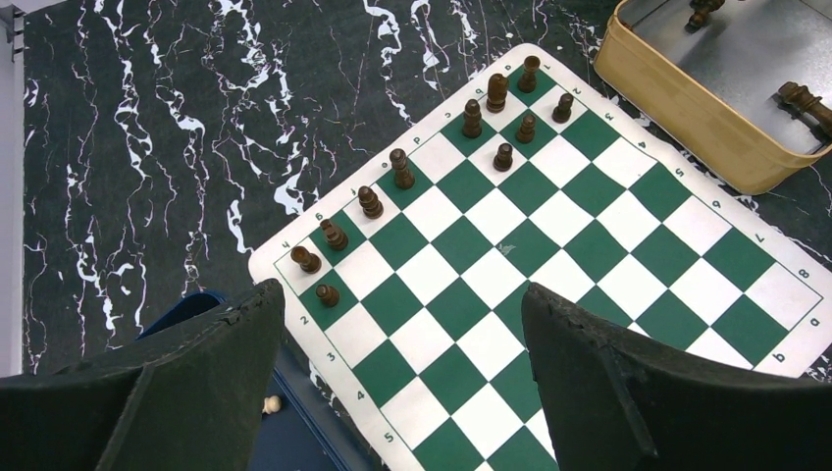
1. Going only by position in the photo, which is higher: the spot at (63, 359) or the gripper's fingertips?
The gripper's fingertips.
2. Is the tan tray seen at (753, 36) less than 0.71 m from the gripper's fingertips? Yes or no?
Yes.
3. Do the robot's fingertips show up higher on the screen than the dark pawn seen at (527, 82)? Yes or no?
No.
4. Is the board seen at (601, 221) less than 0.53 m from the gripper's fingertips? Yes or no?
Yes.
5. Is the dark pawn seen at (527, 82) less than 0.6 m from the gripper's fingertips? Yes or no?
Yes.
